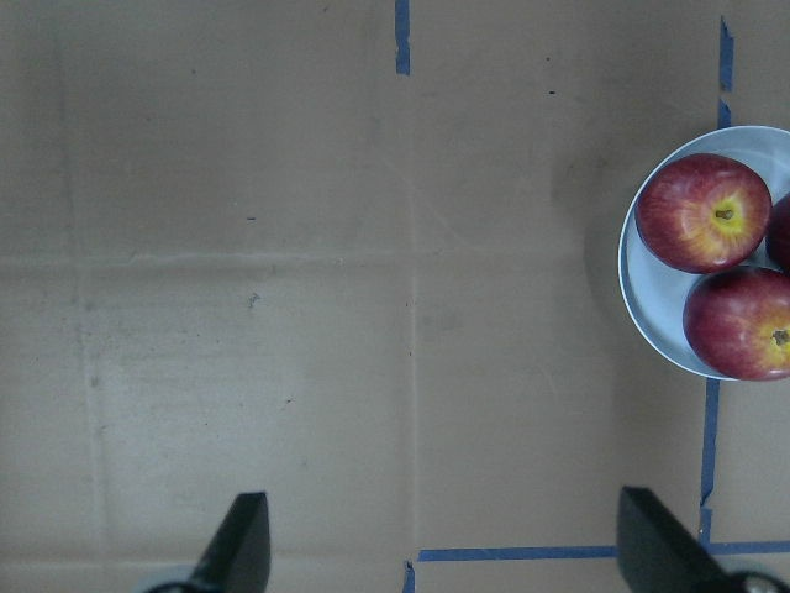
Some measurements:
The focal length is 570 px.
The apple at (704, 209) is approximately 3 in in width.
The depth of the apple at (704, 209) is 14 in.
